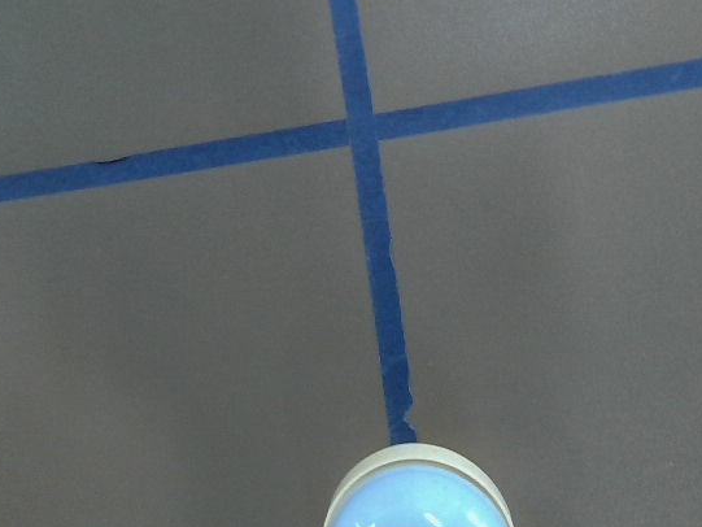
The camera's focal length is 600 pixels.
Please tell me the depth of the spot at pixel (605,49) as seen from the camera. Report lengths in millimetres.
Approximately 209 mm
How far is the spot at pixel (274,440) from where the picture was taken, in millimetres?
Approximately 221 mm
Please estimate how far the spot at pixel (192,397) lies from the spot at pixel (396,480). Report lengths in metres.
Approximately 0.084 m
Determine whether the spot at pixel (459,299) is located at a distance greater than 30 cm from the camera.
No
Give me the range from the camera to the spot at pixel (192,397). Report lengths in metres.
Approximately 0.225 m
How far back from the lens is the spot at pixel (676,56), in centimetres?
Approximately 20.6 cm
